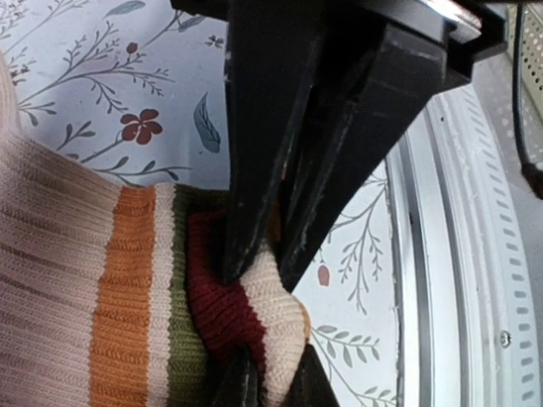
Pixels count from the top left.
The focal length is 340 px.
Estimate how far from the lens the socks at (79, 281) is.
~0.09 m
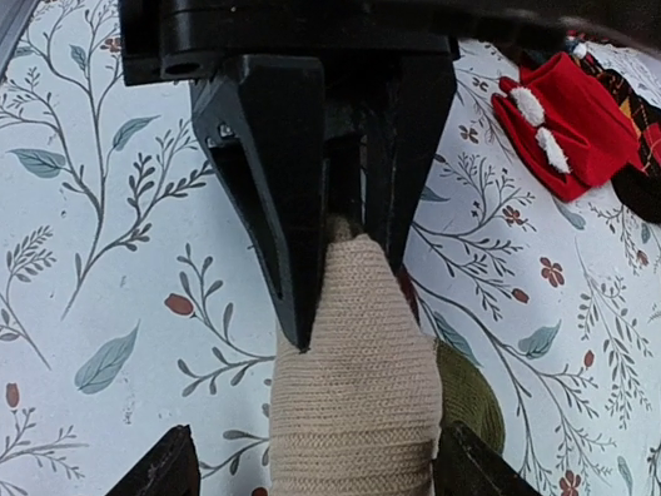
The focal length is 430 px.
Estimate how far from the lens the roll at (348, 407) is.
~0.10 m
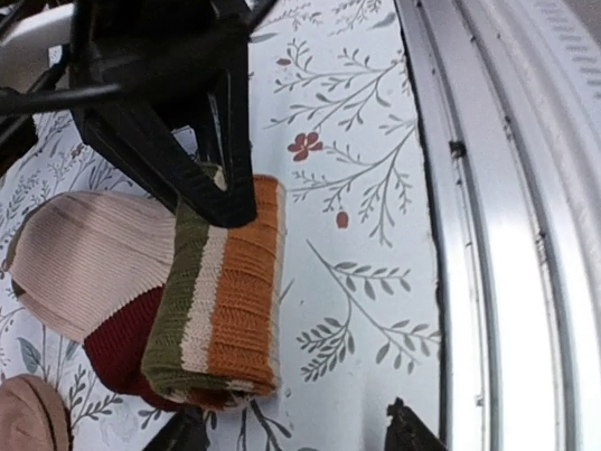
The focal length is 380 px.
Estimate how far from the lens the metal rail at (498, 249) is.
~0.14 m
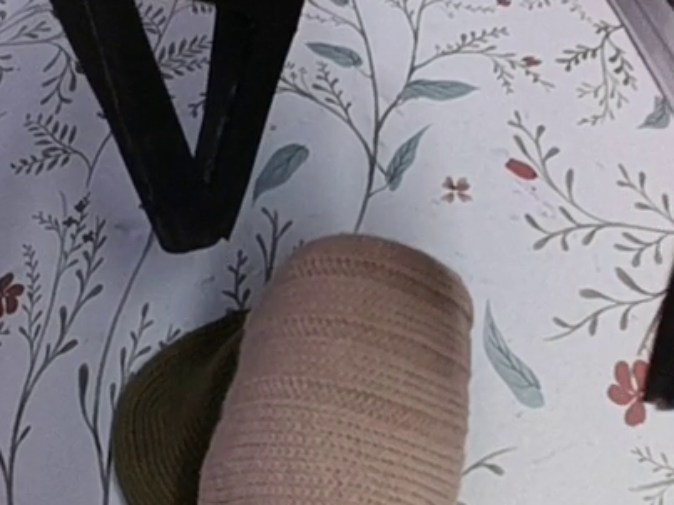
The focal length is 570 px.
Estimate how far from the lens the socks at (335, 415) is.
~0.08 m
